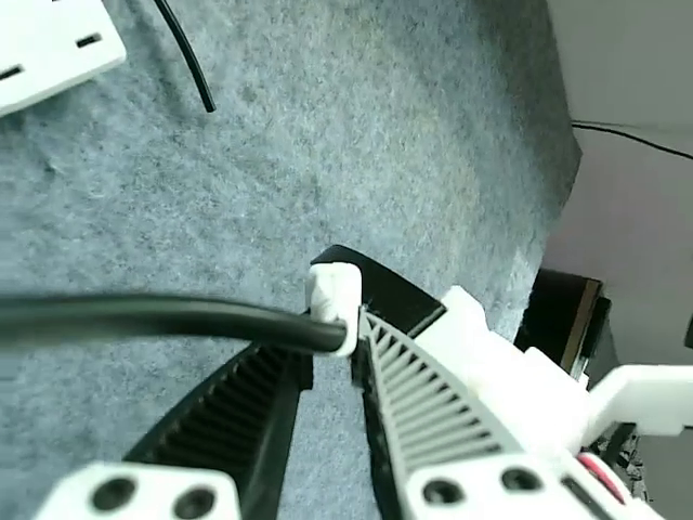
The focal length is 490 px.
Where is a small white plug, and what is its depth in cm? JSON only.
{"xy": [334, 290], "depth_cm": 11.5}
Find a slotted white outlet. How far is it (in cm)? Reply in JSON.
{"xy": [43, 48], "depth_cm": 12.5}
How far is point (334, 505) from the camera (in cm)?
34.9
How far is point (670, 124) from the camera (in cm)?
52.0
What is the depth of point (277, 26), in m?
0.221
